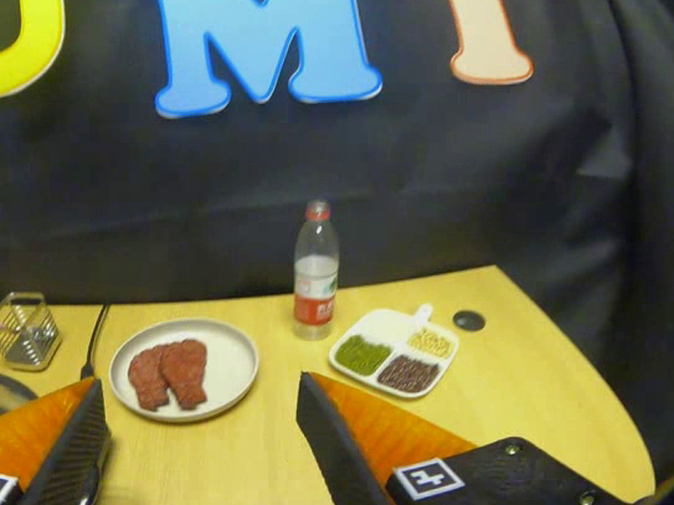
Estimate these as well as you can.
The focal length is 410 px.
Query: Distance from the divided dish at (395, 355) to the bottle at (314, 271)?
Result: 6.9in
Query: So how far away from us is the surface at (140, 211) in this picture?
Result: 21.8in
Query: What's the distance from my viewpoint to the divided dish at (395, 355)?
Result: 21.1in
